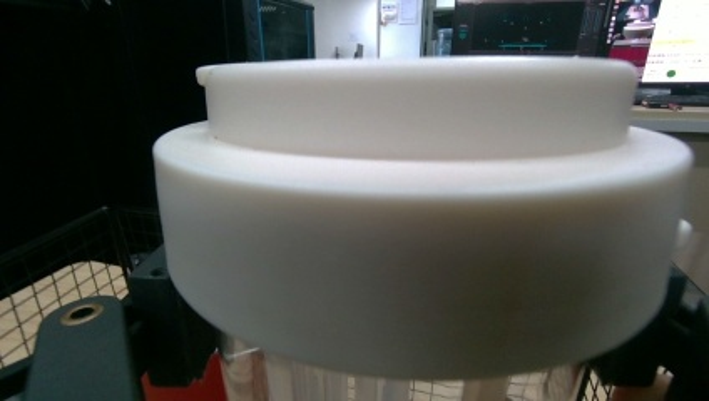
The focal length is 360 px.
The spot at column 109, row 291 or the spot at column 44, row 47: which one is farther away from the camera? spot at column 44, row 47
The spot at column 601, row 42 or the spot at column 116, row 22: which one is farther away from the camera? spot at column 601, row 42
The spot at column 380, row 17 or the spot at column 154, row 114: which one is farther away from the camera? spot at column 380, row 17
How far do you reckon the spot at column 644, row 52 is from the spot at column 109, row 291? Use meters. 1.94
